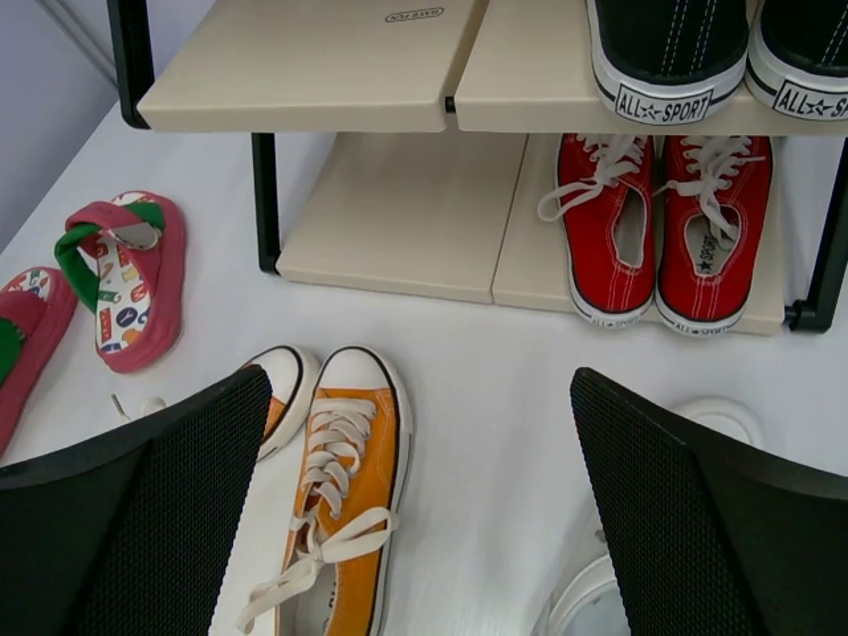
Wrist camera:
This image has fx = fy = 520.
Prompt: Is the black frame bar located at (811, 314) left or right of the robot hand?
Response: The black frame bar located at (811, 314)? right.

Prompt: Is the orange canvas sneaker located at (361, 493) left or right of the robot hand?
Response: The orange canvas sneaker located at (361, 493)? left.

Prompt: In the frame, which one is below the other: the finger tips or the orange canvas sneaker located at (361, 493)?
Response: In the frame, the orange canvas sneaker located at (361, 493) is below the finger tips.

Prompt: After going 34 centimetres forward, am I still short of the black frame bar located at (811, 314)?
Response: No.

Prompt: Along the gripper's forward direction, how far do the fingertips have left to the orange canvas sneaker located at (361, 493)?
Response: 6.4 centimetres or so.

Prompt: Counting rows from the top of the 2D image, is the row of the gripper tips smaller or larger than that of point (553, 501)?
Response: The row number is smaller for the gripper tips.

